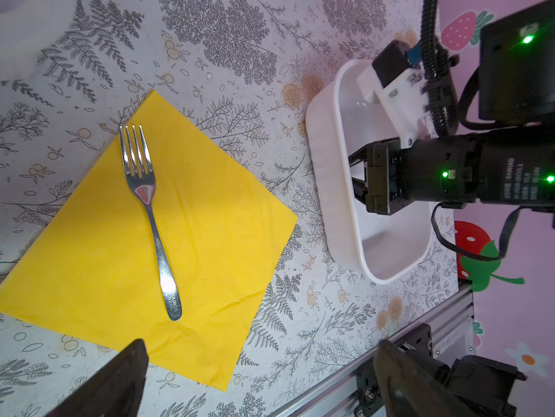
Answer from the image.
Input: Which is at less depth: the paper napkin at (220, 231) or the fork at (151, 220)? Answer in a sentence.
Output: Out of the paper napkin at (220, 231) and the fork at (151, 220), closest to the camera is the fork.
